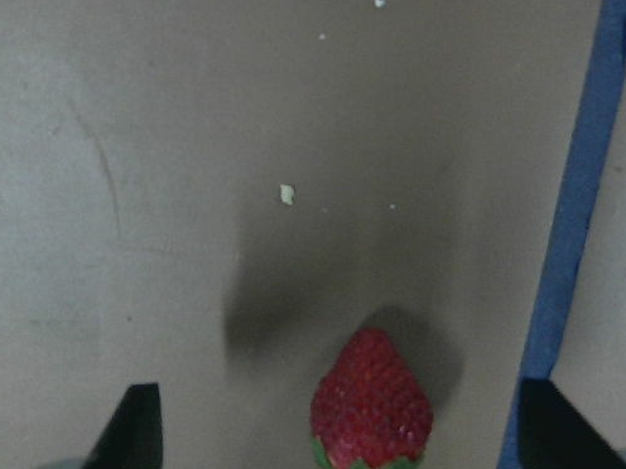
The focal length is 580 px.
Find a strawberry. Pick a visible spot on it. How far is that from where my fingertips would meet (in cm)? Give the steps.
Where the fingertips would meet: pixel (337, 397), depth: about 16.0 cm
Strawberry: pixel (370, 410), depth: about 14.6 cm
Ahead = object depth - fingertip depth = 14.6 - 16.0 = -1.4 cm
Right of the fingertips: about 0.7 cm
Down from the fingertips: about -0.2 cm
Straight-line distance = sqrt(ahead^2 + right^2 + down^2) = sqrt((-1.4)^2 + 0.7^2 + (-0.2)^2) = 1.6 cm
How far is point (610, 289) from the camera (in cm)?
16.2
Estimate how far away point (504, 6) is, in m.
0.144
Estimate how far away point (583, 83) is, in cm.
14.9
